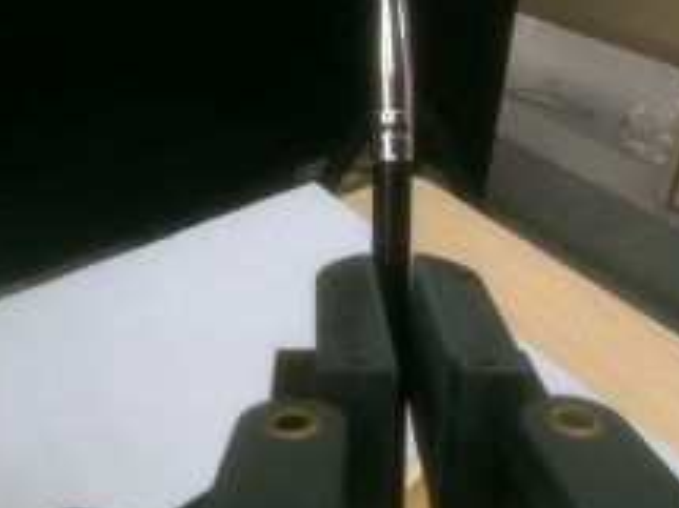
Q: Distance between the surface at [64, 206] and the surface at [450, 336] please
[centimetres] No need to be exact.
A: Around 93 centimetres.
Q: What distance separates the surface at [257, 282] from the camera? [centimetres] No need to be exact.
A: Around 45 centimetres.
Q: How far away does the surface at [90, 279] sit from the point where this was shot? [centimetres] No need to be exact.
A: Around 45 centimetres.
